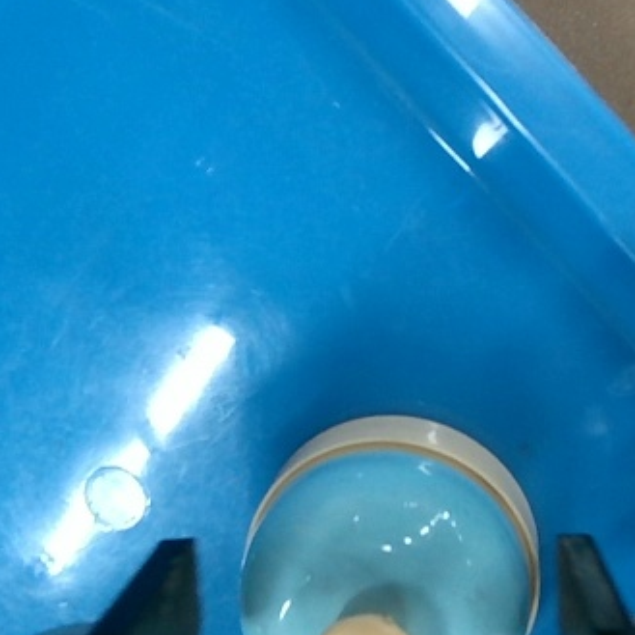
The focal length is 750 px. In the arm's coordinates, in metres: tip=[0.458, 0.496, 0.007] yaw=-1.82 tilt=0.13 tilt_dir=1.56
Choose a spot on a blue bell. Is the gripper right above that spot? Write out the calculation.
Blue bell: at (386, 597)
Going straight down, the gripper lands at: (375, 560)
Gap right in the picture ~ 0.007 m
Gap up in the picture ~ 0.007 m (measured in the arm's xy plane; from this camera angle, the point appears below the landing spot)
Picture right, in the arm's axes = (cos(yaw), sin(yaw)) = (cos(-1.82), sin(-1.82)) = (-0.247, -0.969)
Picture up, in the arm's axes = (-sin(yaw), cos(yaw)) = (0.969, -0.247)
Move = gap right * picture right + gap up * picture up = 0.007 * (-0.247, -0.969) + 0.007 * (0.969, -0.247) = (0.005, -0.009) m
Goal = tip + move = (0.458, 0.496) + (0.005, -0.009) = (0.463, 0.487) m
Distance to move = sqrt(0.005**2 + (-0.009)**2) = 0.010 m
Lined up (within 0.02 m)? 0.010 < 0.02, so yes
